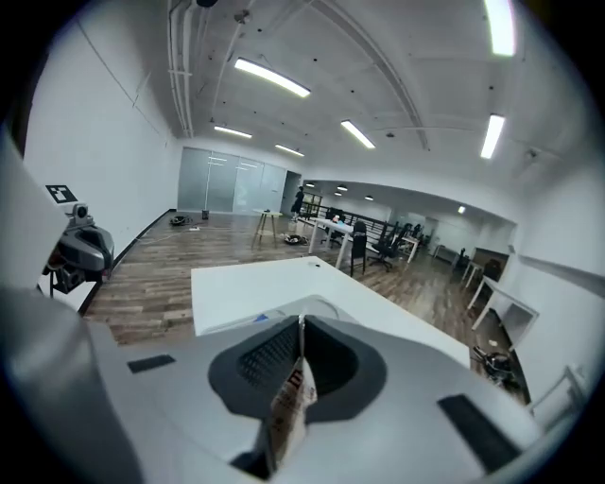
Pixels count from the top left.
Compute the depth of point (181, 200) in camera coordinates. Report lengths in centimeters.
Depth: 390.3 centimeters.
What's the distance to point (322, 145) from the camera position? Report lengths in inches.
199.3 inches or so.
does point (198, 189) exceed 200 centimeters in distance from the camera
Yes
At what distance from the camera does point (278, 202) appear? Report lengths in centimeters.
It's about 602.2 centimeters away.
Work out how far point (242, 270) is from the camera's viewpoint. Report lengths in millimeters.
Depth: 504 millimeters.
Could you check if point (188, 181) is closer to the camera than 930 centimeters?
Yes
